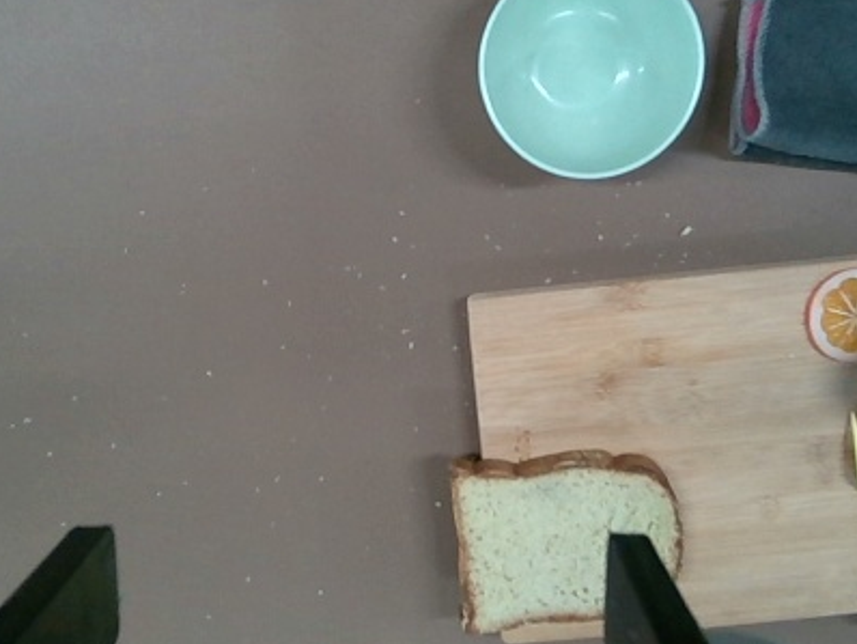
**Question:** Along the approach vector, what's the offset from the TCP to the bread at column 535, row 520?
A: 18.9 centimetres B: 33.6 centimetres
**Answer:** B

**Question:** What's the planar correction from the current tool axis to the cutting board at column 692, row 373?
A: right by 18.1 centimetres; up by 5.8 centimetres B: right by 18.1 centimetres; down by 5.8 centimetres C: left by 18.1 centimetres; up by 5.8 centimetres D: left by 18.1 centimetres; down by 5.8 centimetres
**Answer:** B

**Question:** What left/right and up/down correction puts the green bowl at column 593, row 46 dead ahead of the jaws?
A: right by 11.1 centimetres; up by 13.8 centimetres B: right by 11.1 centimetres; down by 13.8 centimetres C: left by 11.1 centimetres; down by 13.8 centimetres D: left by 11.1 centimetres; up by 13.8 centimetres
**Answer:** A

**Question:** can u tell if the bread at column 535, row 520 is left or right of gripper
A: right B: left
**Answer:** A

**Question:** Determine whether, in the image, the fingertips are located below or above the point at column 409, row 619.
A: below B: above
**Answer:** B

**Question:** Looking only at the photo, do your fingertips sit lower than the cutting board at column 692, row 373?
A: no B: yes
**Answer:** B

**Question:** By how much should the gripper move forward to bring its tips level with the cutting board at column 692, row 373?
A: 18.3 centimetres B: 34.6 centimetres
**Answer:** B

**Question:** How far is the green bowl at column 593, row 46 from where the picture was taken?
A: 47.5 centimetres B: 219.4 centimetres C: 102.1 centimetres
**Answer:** A

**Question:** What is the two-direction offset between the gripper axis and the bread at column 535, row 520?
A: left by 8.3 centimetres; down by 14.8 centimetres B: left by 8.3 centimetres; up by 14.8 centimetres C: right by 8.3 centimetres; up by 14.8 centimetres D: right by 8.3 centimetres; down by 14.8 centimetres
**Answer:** D

